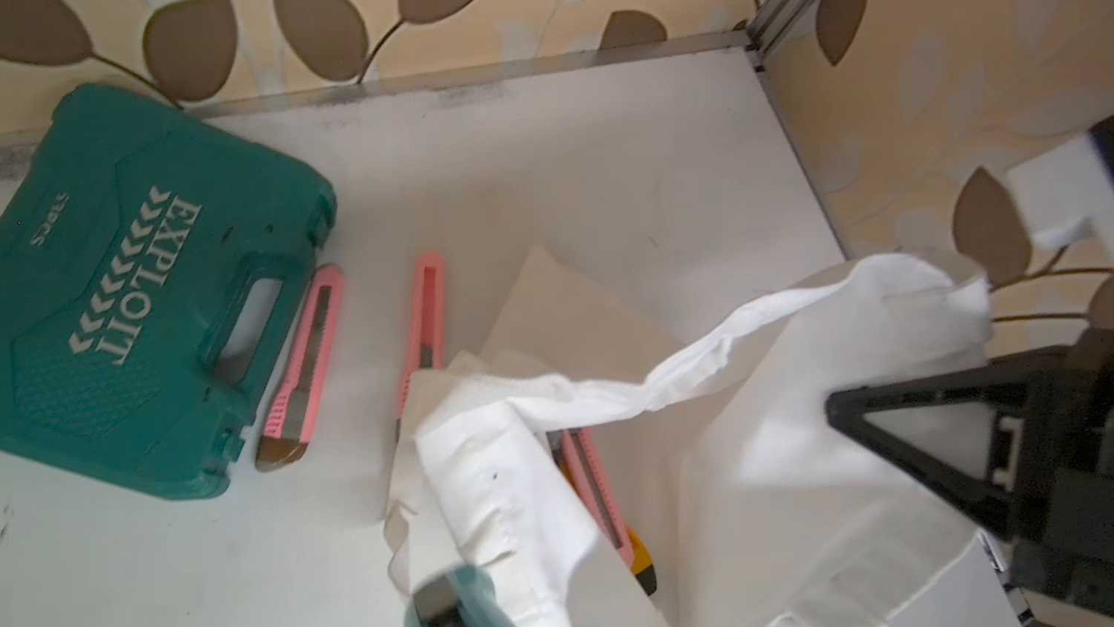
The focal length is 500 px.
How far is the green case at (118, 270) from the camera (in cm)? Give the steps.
True size: about 23.9 cm
Edge pixels: (41, 461), (183, 114)
Apparent size = sqrt((183 - 41)^2 + (461 - 114)^2) = 375 px
Distance from the camera = focal length * true size / apparent size = 500 * 23.9 / 375 = 31.9 cm
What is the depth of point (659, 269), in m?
0.484
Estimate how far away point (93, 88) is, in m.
0.351
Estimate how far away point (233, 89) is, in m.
0.435
